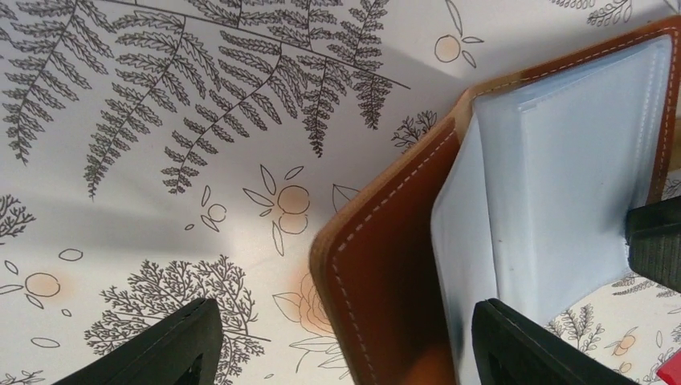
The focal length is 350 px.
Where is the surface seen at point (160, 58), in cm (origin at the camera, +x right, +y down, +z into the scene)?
(-4.8, -3.5, 9.1)

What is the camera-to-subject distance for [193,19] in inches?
3.52

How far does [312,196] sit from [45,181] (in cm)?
7.6

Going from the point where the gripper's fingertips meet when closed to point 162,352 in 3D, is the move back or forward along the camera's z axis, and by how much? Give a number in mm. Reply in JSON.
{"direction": "back", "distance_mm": 29}

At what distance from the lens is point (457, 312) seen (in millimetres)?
101

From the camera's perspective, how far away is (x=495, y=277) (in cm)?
12.6

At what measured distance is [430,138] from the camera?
100 mm

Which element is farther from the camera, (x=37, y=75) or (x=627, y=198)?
(x=627, y=198)

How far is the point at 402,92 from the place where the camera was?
108mm

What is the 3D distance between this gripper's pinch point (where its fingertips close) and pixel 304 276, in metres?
0.033

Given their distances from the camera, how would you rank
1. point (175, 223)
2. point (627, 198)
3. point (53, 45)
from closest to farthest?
point (53, 45) → point (175, 223) → point (627, 198)

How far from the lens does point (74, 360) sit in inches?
4.66

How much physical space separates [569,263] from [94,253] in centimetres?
16.7

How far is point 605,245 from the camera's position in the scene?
0.445ft

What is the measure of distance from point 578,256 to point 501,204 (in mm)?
47

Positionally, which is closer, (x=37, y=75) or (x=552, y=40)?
(x=37, y=75)

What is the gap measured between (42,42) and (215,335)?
85 millimetres

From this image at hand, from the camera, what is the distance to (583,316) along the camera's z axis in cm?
16.5

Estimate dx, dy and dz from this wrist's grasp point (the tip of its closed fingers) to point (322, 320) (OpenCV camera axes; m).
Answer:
(-0.009, 0.015, 0.039)

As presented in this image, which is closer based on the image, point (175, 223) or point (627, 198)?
point (175, 223)

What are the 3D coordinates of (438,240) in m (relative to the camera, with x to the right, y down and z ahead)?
(0.025, 0.013, 0.090)

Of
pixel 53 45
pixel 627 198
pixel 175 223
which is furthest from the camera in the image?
pixel 627 198

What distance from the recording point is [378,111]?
0.356 ft

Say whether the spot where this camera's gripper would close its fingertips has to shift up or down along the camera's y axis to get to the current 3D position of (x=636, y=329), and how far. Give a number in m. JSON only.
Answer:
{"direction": "down", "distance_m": 0.037}

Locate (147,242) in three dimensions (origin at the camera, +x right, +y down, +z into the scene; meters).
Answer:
(-0.061, 0.016, 0.108)

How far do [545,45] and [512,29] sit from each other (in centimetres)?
1.4

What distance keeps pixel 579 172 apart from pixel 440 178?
0.190 ft
